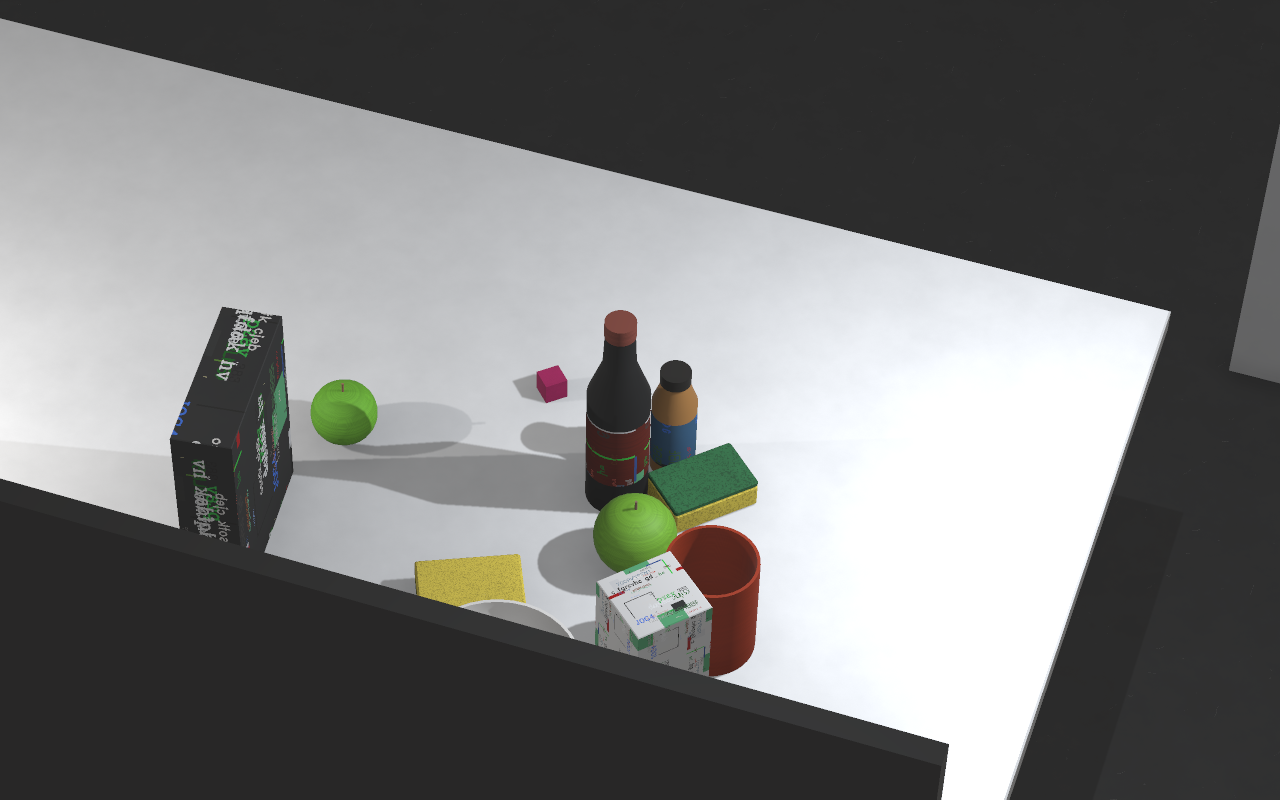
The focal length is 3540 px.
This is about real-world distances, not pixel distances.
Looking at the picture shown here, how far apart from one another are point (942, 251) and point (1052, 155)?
26.5 cm

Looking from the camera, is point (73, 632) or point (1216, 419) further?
point (1216, 419)

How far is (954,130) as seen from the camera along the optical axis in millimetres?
5143

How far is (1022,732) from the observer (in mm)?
3190

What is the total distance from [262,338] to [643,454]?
1.236 feet

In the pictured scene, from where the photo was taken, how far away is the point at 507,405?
345.3 cm

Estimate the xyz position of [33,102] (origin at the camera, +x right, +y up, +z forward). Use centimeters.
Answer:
(-64.1, 31.5, 373.8)

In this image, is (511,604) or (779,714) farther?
(511,604)

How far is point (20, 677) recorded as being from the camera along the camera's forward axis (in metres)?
2.720

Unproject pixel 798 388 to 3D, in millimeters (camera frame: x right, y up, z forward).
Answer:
(156, 11, 3477)

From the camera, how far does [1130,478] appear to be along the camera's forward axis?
4682 mm

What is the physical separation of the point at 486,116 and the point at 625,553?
6.474ft

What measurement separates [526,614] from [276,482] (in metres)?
0.282

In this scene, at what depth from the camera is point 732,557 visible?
322.4cm

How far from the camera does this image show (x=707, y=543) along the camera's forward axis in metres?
3.218

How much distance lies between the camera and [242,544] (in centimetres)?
321.9

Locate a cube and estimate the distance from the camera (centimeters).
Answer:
(552, 384), 344.2 centimeters

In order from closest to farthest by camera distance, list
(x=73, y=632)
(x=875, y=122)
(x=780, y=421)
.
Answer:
(x=73, y=632)
(x=780, y=421)
(x=875, y=122)
